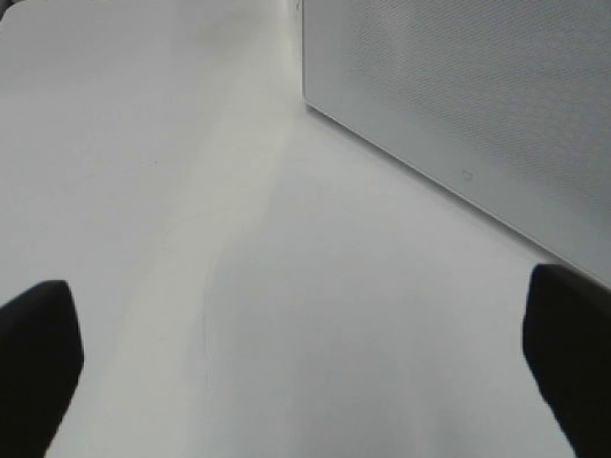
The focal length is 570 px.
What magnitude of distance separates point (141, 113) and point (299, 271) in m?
0.24

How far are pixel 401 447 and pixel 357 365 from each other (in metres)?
0.06

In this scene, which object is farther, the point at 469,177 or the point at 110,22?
the point at 110,22

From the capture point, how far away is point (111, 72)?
0.59 m

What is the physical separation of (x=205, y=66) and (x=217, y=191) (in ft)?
0.59

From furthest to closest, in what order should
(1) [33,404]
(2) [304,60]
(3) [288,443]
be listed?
(2) [304,60] → (3) [288,443] → (1) [33,404]

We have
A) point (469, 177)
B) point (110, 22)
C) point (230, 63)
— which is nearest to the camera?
point (469, 177)

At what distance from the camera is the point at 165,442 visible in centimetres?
35.6

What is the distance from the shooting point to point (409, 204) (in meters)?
0.47

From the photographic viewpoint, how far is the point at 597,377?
0.10m

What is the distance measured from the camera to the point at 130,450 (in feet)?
1.16

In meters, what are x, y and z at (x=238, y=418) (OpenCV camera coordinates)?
(-0.042, 0.118, 0.364)

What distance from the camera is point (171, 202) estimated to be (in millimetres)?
476

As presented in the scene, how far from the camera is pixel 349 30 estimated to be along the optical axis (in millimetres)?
425

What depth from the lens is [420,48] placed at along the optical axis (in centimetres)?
37.1

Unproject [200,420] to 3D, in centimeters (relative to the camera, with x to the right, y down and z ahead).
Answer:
(-6.6, 12.0, 36.4)

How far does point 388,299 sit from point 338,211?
0.09m

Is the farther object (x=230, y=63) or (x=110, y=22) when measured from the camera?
(x=110, y=22)

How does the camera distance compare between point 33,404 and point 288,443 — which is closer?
point 33,404

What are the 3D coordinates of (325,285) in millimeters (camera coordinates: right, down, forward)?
(15, 42, 423)

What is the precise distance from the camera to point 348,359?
386 mm

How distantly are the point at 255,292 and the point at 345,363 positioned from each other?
84 mm

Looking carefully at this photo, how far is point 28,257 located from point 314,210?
0.23 metres
